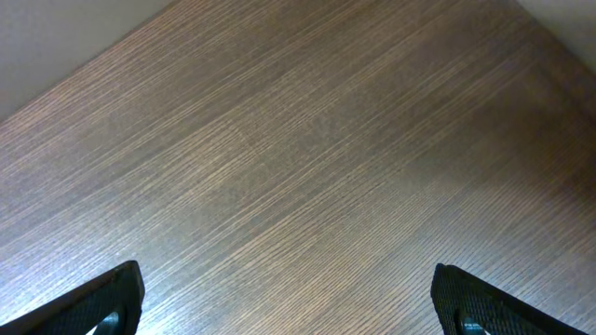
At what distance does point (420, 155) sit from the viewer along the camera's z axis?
0.955ft

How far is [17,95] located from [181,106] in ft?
0.492

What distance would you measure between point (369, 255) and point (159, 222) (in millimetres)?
197

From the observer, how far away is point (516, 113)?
0.977 ft

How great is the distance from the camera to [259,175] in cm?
28.9

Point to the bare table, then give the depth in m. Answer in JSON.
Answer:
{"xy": [298, 140], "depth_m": 0.295}

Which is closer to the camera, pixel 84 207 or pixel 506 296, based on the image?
pixel 506 296

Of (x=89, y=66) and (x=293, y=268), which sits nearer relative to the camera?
(x=293, y=268)

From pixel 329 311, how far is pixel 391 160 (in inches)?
5.91

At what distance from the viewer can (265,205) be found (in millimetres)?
284

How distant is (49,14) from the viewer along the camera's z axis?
0.242 m

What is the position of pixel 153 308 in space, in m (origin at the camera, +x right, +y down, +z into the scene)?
(-0.128, 0.128, 0.269)

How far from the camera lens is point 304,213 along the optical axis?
28.3 cm

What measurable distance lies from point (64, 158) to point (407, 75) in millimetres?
351

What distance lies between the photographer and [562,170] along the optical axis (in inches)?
11.30

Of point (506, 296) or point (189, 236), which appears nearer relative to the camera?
point (506, 296)

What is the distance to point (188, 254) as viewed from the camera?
0.277 m

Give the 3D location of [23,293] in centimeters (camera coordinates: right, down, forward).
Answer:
(-24.7, 11.6, 27.3)
